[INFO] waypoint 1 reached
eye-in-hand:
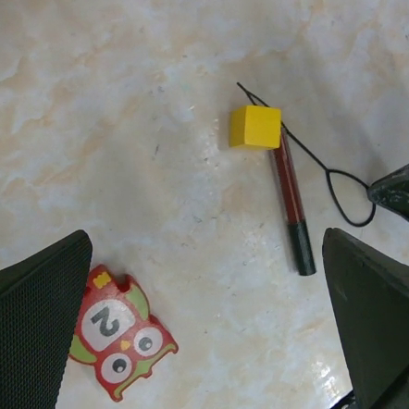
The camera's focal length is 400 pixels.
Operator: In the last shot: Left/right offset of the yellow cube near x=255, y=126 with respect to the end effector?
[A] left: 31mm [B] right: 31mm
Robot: B
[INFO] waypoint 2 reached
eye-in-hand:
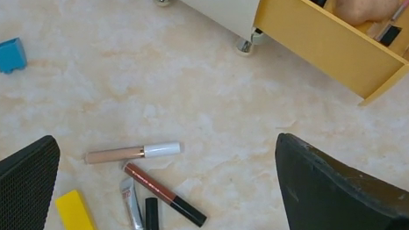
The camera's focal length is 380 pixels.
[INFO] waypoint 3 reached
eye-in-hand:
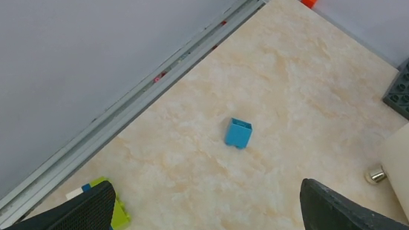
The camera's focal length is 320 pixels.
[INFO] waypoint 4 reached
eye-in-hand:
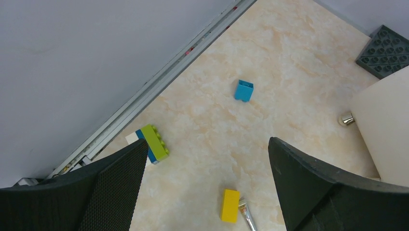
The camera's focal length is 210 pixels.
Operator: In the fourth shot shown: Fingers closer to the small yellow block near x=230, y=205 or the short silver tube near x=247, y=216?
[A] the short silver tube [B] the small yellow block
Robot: B
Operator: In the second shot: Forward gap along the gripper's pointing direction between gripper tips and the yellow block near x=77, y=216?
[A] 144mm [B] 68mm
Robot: B
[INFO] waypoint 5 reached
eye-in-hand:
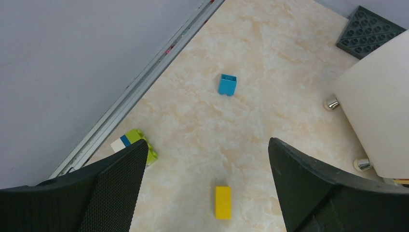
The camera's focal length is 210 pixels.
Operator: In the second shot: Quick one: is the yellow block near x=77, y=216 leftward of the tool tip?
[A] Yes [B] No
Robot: A
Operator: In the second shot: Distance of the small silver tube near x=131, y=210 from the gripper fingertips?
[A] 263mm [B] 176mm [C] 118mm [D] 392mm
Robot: A
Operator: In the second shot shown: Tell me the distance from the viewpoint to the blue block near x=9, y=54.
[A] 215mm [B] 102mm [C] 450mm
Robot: C
